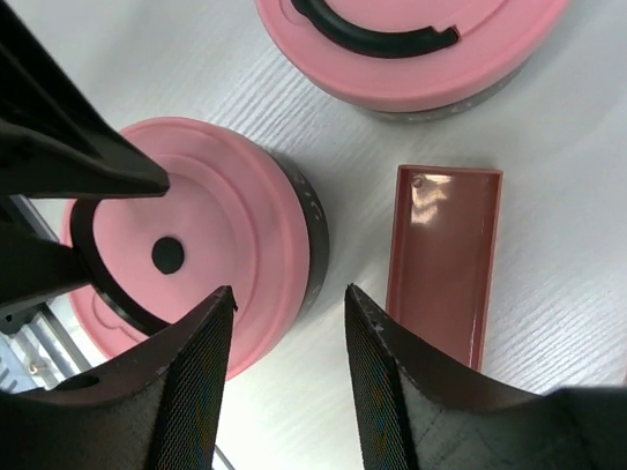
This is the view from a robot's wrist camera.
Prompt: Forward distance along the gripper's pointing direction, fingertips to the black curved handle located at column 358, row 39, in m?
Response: 0.079

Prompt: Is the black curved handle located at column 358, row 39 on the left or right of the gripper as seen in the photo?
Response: right

